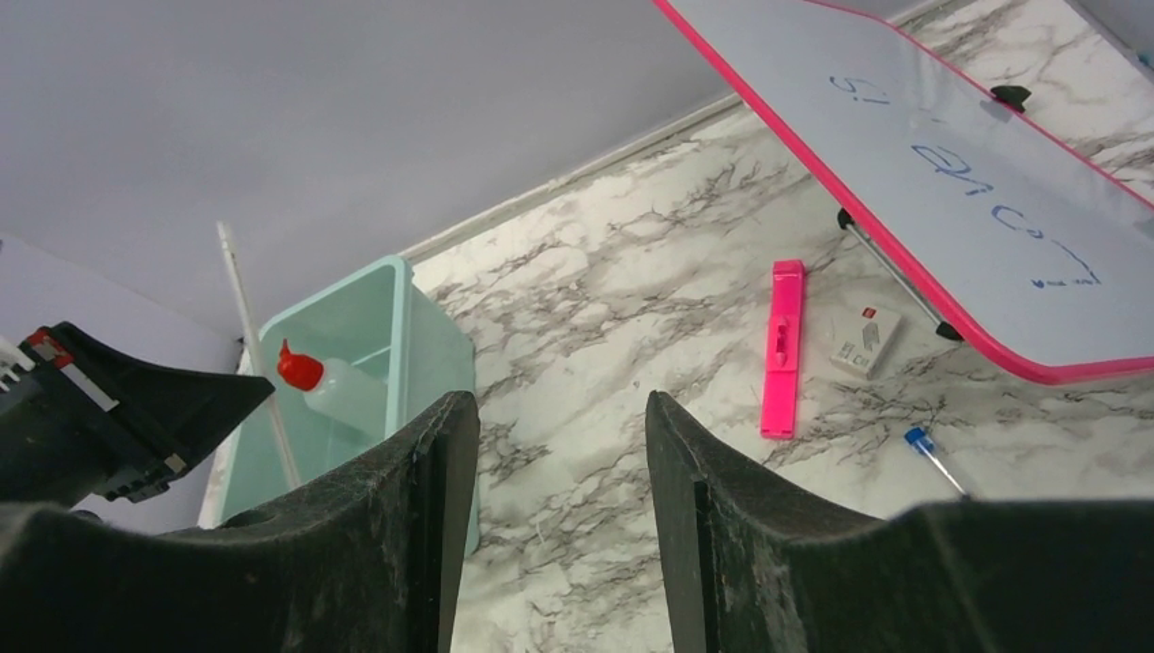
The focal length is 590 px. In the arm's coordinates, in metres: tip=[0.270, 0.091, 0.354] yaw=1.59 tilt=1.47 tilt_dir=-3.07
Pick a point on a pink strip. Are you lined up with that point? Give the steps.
Pink strip: pixel (1051, 374)
Where the gripper would land, going straight down: (817, 601)
Offset right in the image ≈ 0.126 m
Offset up in the image ≈ 0.030 m
Image right, in the arm's axes = (cos(yaw), sin(yaw)) = (cos(1.59), sin(1.59)) = (-0.019, 1.000)
Image up, in the arm's axes = (-sin(yaw), cos(yaw)) = (-1.000, -0.019)
Move = offset right * image right + offset up * image up = 0.126 * (-0.019, 1.000) + 0.030 * (-1.000, -0.019) = (-0.032, 0.125) m
Target = tip + move = (0.270, 0.091) + (-0.032, 0.125) = (0.238, 0.216) m
Distance to move = sqrt((-0.032)^2 + 0.125^2) = 0.129 m
Lined up (within 0.02 m)? 0.129 >= 0.02, so no
